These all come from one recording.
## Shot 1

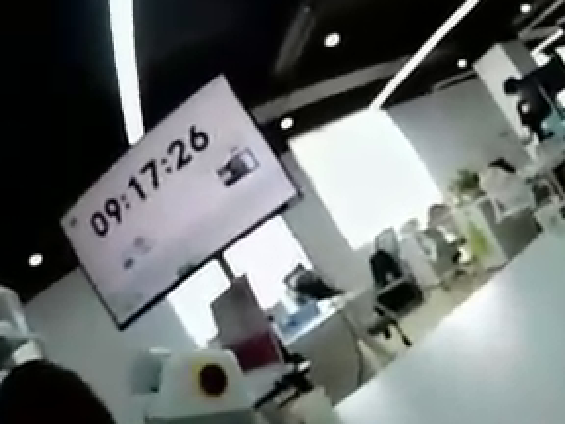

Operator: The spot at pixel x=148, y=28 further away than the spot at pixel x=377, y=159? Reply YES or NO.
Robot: NO
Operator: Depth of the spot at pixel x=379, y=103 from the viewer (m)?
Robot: 5.8 m
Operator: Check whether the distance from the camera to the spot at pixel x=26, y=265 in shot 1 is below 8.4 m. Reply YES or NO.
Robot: YES
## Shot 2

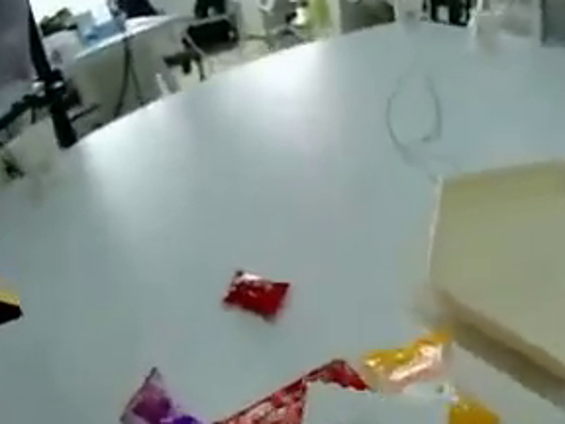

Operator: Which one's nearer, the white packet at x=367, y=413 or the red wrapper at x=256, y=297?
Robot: The white packet
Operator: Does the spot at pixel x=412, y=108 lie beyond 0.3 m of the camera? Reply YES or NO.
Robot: YES
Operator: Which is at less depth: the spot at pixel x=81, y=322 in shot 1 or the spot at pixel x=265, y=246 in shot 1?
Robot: The spot at pixel x=81, y=322 in shot 1
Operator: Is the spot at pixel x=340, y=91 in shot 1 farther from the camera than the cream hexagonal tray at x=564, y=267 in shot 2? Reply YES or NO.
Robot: YES
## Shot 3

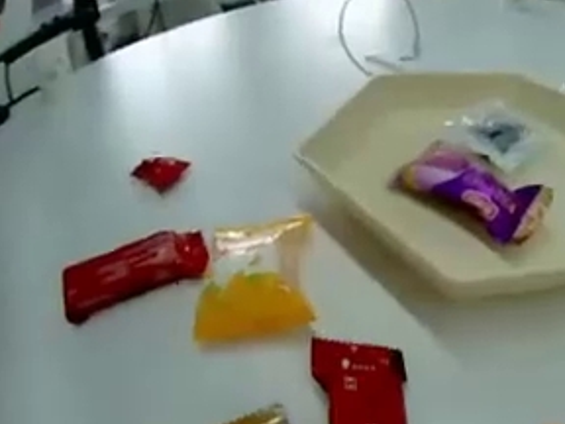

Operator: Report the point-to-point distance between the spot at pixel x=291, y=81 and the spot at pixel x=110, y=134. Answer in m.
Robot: 0.2 m
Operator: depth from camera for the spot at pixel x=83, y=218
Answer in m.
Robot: 0.3 m
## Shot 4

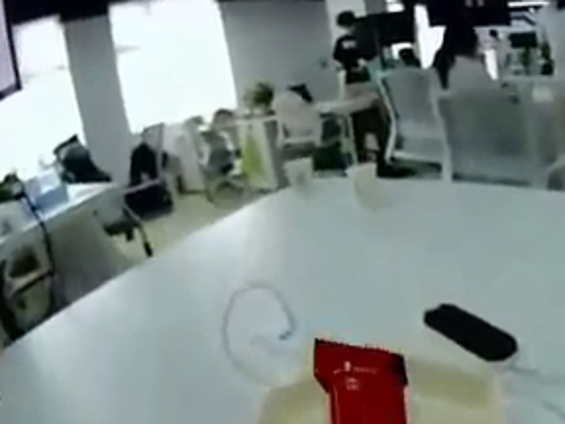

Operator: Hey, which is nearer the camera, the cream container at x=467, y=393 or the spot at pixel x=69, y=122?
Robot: The cream container at x=467, y=393
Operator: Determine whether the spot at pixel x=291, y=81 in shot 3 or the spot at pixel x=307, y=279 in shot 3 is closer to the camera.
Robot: The spot at pixel x=307, y=279 in shot 3
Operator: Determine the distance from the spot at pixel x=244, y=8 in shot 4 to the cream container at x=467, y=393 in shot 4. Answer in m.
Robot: 6.3 m
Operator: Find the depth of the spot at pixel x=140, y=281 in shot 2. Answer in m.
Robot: 0.3 m
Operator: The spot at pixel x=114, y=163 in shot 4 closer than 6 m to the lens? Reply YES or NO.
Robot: YES
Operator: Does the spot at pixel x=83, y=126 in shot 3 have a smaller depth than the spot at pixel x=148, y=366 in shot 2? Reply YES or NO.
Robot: NO
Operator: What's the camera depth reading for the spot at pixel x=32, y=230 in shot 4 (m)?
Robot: 1.9 m
